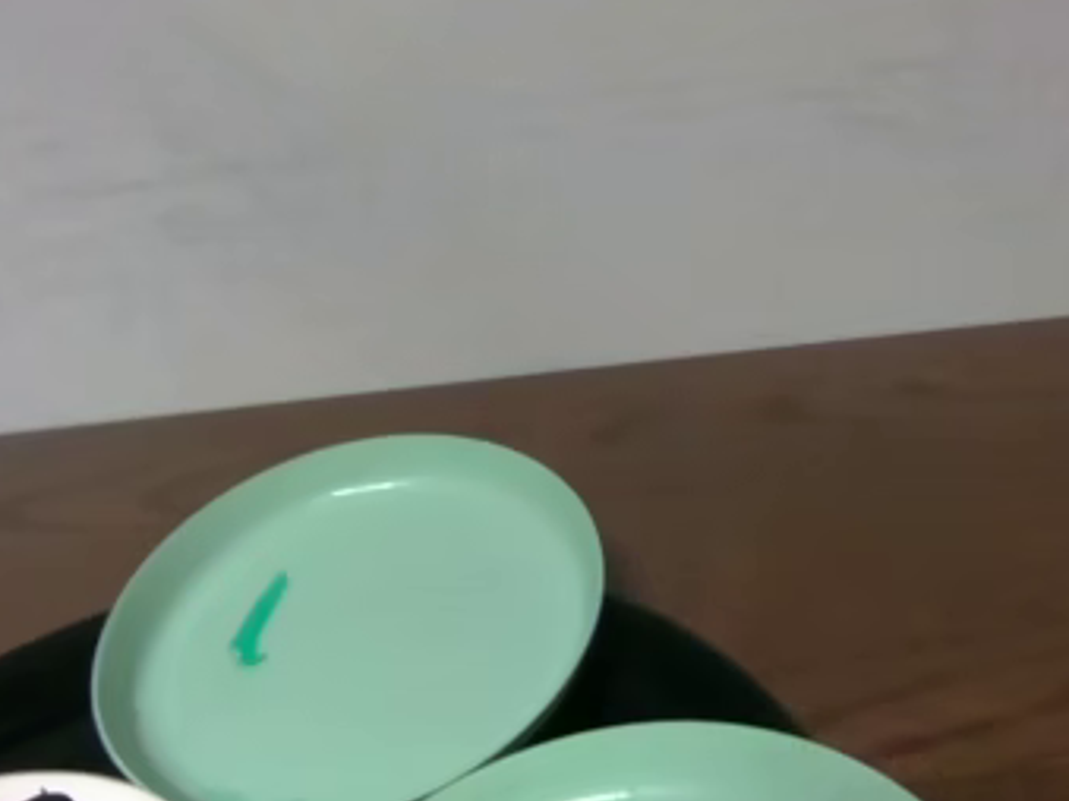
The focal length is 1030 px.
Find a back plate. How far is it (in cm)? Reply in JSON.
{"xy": [354, 629], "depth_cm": 38.7}
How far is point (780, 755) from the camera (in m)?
0.288
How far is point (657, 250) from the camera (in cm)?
58.0
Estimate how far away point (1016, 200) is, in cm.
57.0
